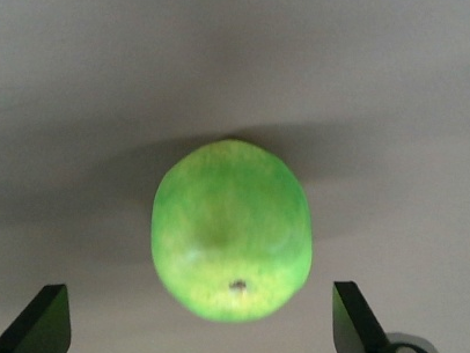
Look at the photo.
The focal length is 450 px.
Query: how much to nudge the hand left or right for the glossy round green apple at (x=230, y=232)
[cm] Answer in a sentence.
Result: I need to move sideways to line up with the glossy round green apple at (x=230, y=232), and the move is 1.1 cm to the right.
Query: Quick check: fingertips to the glossy round green apple at (x=230, y=232), along the approach axis, how far in cm? Answer in a sentence.
Result: The axial distance from the jaws to the glossy round green apple at (x=230, y=232) is 2.8 cm.
